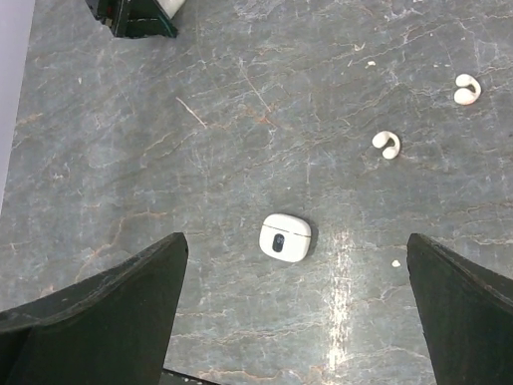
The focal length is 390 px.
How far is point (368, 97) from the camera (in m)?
0.398
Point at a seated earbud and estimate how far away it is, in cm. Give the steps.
Pixel: (465, 97)
Edge pixels: (467, 75), (467, 104)
Size in pixels = 104 − 75 = 29 px
Actual size ≈ 2.7 cm
Distance from the camera = focal length × actual size / size in pixels = 390 × 2.7 / 29 = 36.3 cm
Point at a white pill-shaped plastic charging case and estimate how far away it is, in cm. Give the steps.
Pixel: (286, 234)
Edge pixels: (261, 231), (309, 244)
Size in pixels = √((309 − 261)² + (244 − 231)²) = 50 px
Actual size ≈ 5.2 cm
Distance from the camera = focal length × actual size / size in pixels = 390 × 5.2 / 50 = 40.6 cm
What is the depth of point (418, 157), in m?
0.369
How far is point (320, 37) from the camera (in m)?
0.430
